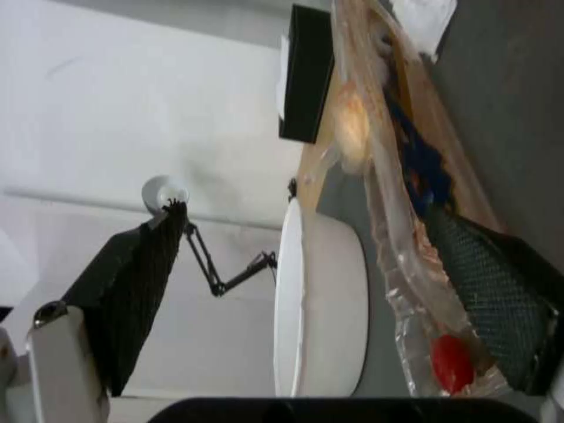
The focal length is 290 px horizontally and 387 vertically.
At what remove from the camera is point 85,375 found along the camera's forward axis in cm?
6.3

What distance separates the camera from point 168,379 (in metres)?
1.09

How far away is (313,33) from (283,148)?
0.34 meters

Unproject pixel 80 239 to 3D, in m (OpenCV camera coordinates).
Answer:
(-0.790, 0.089, 1.116)

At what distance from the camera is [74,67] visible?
743mm

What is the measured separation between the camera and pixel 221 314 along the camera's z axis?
122.8cm

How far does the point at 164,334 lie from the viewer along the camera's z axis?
115.4cm

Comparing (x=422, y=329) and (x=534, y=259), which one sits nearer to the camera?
(x=534, y=259)

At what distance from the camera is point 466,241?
0.308 feet

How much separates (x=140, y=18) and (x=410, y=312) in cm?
75.8

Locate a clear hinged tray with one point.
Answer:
(411, 248)

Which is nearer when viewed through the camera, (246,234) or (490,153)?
(490,153)

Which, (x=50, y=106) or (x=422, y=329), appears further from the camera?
(x=50, y=106)

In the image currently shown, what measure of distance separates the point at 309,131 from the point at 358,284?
16.97 inches

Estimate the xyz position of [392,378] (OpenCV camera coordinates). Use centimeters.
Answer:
(11.3, 12.9, 29.0)

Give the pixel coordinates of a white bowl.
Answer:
(319, 299)

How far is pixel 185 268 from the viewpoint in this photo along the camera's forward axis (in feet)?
3.89

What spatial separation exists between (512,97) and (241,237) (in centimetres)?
101.4

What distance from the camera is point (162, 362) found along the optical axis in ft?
3.66
